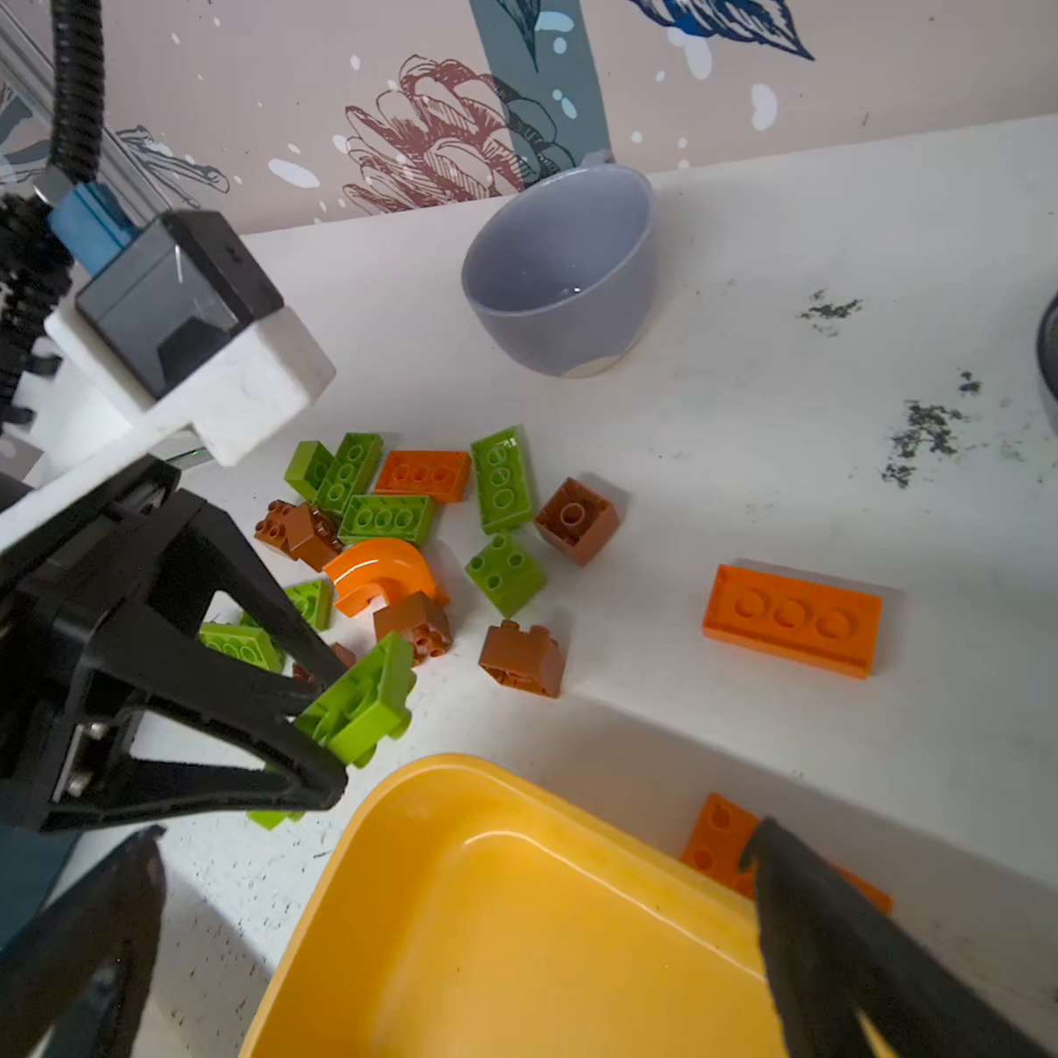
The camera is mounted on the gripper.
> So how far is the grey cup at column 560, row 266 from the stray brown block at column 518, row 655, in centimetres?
Straight line: 25 centimetres.
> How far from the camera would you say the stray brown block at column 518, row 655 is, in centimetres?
28 centimetres, roughly.
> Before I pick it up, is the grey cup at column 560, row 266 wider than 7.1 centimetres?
yes
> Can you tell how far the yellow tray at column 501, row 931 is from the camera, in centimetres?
Roughly 25 centimetres from the viewpoint.
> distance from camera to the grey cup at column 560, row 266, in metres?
It's roughly 0.40 metres from the lens.
